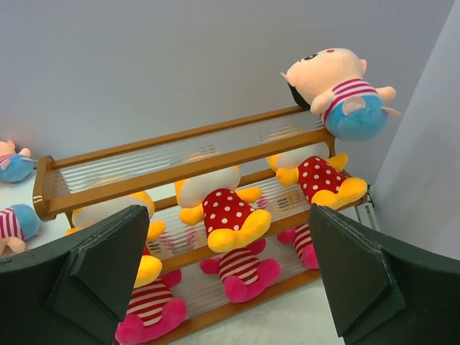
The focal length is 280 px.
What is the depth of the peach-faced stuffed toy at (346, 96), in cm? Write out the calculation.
Physical size ~ 15.9 cm
Opposite edges: (305, 56), (381, 130)
Apparent size = sqrt((381 - 305)**2 + (130 - 56)**2) = 106 px
Depth = focal length * physical size / apparent size = 280 * 15.9 / 106 = 42.0 cm
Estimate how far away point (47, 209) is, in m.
0.321
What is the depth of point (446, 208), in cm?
47.5
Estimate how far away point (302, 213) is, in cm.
48.3
